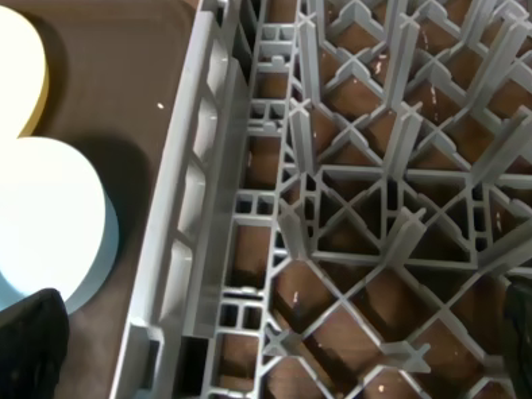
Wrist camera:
| the dishwasher rack at (386,194) lateral position vs fingertips | Right by 68 millimeters. |
| gripper approach offset of the dishwasher rack at (386,194) | 166 millimeters. |
